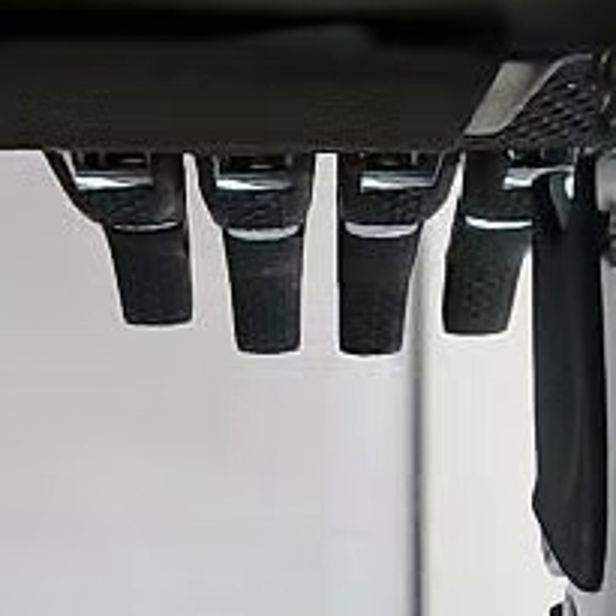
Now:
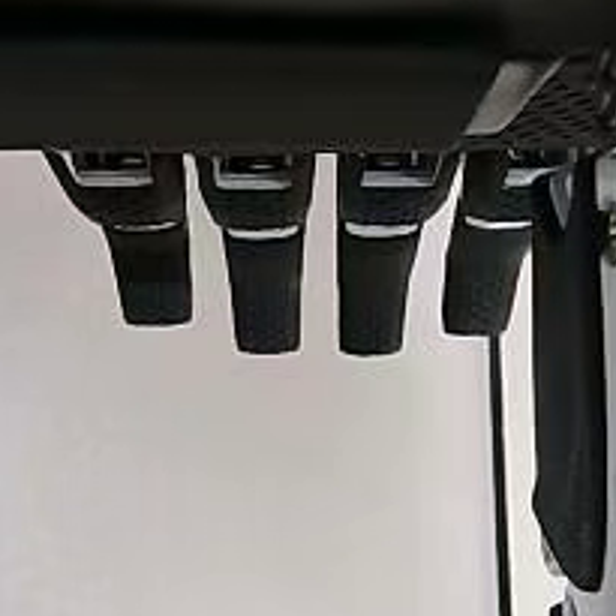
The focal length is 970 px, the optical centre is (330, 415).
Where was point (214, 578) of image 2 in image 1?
[119, 447]
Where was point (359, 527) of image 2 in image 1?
[270, 394]
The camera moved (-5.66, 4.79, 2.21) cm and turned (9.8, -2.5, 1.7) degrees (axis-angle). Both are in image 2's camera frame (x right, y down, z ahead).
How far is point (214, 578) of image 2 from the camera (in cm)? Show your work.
Same point in image 1: (119, 447)
Lens distortion: small
Without the rotation = (119, 447) rotated by (-9.8, 2.5, -1.7) degrees = (163, 620)
Parallax in x = 163 - 214 = -51 px
Pixels from centre = 163 - 330 = -167 px
Depth = (focal length · move right - pixels from centre · move ahead) / parallax = (970 · (-5.66) - (-167) · 2.21) / (-51) = (-5490.2 - (-369.07)) / (-51) = -5121.13 / (-51) = 100.4 cm
